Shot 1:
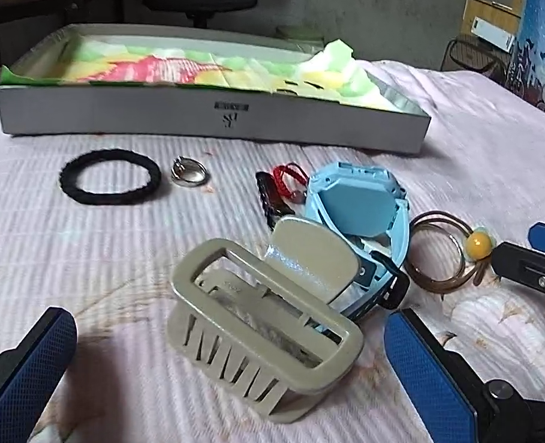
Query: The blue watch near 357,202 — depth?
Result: 19.5 centimeters from the camera.
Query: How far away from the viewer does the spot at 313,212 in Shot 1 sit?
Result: It's about 18.8 centimeters away.
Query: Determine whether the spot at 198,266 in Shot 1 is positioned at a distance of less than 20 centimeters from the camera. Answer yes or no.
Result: yes
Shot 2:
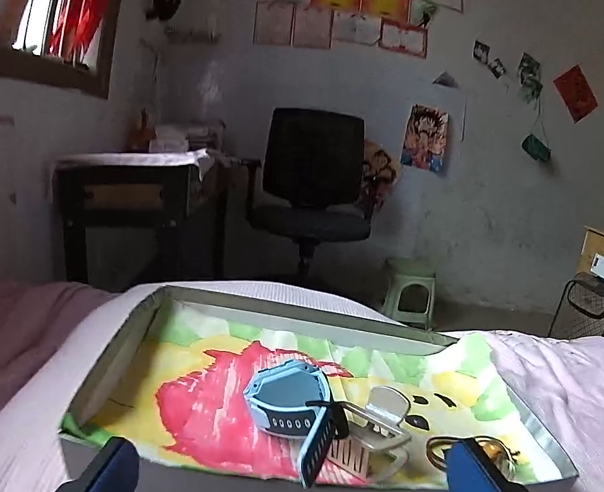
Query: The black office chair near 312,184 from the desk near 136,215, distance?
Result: Around 104.4 centimeters, point to point.
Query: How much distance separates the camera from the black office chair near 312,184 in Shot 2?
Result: Close to 185.4 centimeters.
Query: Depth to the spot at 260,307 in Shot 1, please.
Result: Somewhere near 11.8 centimeters.
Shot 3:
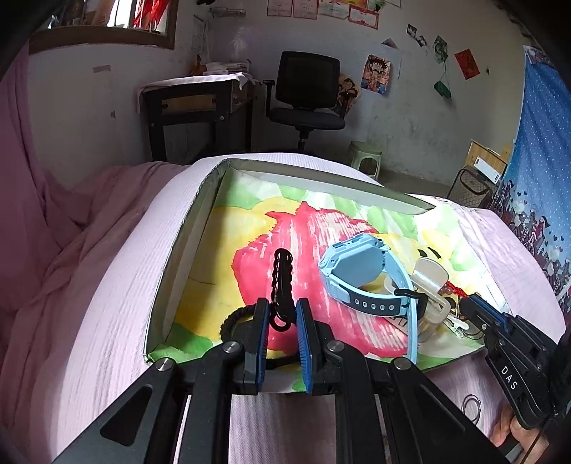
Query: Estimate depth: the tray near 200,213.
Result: About 18.5 centimeters.
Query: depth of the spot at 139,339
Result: It's about 11.6 centimeters away.
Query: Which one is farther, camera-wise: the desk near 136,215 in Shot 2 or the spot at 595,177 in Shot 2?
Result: The spot at 595,177 in Shot 2, by depth.
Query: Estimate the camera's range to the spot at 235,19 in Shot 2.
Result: 188.4 centimeters.
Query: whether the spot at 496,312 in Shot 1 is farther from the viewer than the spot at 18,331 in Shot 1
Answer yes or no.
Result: yes
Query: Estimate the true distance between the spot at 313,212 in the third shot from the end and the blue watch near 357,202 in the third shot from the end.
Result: roughly 2.7 centimeters
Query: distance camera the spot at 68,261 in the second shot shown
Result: Its depth is about 94.3 centimeters.
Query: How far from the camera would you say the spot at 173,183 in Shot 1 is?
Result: 19.9 centimeters.
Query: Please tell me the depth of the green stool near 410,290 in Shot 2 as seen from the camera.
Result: It's roughly 184.7 centimeters from the lens.
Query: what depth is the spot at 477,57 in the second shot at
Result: The spot at 477,57 in the second shot sits about 200.2 centimeters away.
